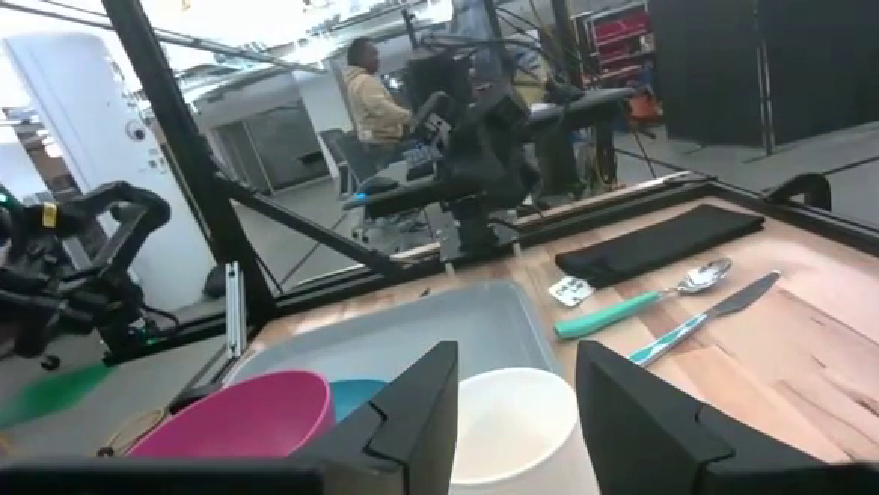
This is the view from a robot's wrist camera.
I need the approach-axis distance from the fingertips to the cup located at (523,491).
71 mm
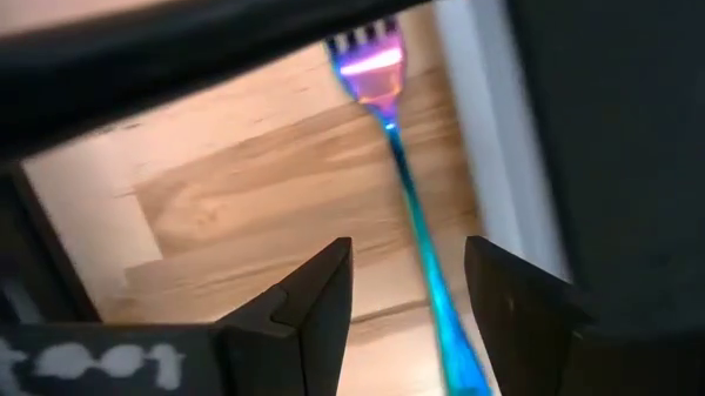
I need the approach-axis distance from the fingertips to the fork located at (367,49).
36 mm
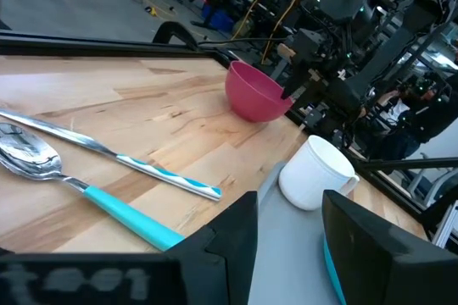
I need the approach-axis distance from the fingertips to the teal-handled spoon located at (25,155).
105 mm
